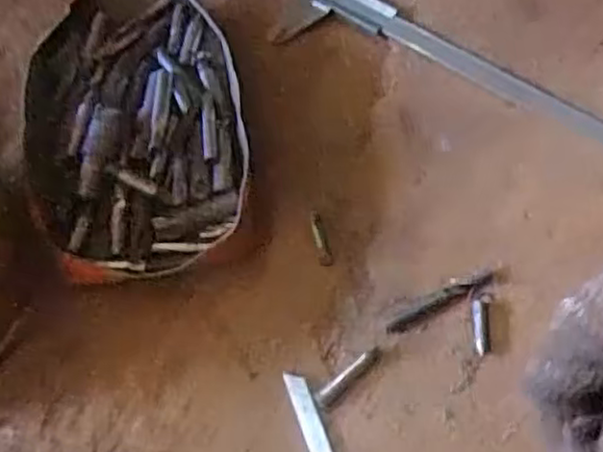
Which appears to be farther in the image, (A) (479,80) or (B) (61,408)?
(A) (479,80)

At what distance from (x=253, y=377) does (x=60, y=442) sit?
0.398ft

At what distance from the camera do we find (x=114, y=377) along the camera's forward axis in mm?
454

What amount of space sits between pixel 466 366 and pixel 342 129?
0.664 feet

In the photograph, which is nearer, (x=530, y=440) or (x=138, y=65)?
(x=530, y=440)

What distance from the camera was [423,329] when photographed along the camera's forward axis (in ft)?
1.501

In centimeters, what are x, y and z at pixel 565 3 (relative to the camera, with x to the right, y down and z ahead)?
(22.6, -19.0, 59.4)

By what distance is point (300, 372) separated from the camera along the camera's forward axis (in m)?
0.456

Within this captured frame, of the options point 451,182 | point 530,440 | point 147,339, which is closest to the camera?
point 530,440

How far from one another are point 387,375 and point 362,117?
0.675 feet

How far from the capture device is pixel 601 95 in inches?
21.06

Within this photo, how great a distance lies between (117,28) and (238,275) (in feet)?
0.733

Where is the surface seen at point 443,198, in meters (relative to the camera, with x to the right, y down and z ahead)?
(0.103, -0.020, 0.509)

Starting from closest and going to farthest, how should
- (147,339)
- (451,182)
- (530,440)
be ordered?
(530,440)
(147,339)
(451,182)

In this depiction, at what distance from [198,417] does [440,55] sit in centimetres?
33.1

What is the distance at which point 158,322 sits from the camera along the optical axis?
1.533 feet

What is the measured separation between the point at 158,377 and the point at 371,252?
0.535 ft

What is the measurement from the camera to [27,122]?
49.5 centimetres

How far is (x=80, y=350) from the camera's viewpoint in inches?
18.05

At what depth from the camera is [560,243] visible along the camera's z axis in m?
0.481

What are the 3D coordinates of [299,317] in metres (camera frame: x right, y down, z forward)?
(-0.001, 0.061, 0.469)

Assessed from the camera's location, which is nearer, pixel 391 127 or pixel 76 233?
pixel 76 233

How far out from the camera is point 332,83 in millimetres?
562
